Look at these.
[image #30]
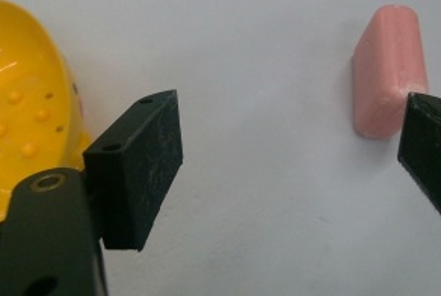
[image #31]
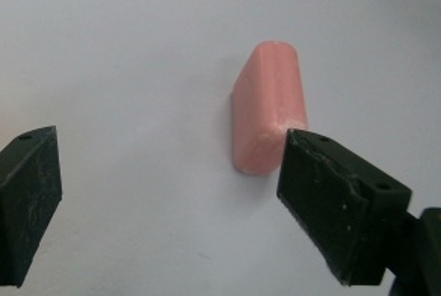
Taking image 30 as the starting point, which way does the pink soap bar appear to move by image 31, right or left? left
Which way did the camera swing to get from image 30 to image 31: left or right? right
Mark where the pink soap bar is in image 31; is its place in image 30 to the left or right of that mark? right
